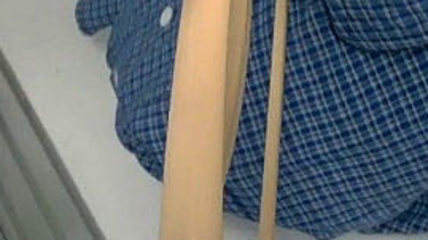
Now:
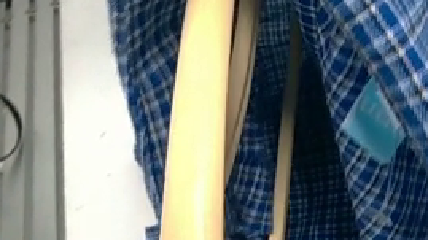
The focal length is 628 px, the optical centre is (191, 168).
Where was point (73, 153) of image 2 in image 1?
[39, 99]
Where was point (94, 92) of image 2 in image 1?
[31, 39]
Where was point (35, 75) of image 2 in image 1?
out of view
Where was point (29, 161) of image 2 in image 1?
[1, 123]
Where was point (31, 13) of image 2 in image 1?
out of view
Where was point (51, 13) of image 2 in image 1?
out of view
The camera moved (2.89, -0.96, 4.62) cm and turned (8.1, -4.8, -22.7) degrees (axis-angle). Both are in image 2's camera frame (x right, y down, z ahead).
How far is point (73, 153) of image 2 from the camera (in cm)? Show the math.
Match in image 1: (39, 99)
Lens distortion: small
Without the rotation = (39, 99) rotated by (-8.1, 4.8, 22.7) degrees = (114, 144)
Parallax in x = 114 - 73 = 41 px
Pixels from centre = 114 - 191 = -77 px
Depth = (focal length * move right - pixels from centre * move ahead) / parallax = (628 * 2.89 - (-77) * 4.62) / 41 = (1814.92 - (-355.74)) / 41 = 2170.66 / 41 = 52.9 cm
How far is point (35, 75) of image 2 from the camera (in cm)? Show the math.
Match in image 1: out of view, so can't triangulate
Depth by eye: about 61.7 cm
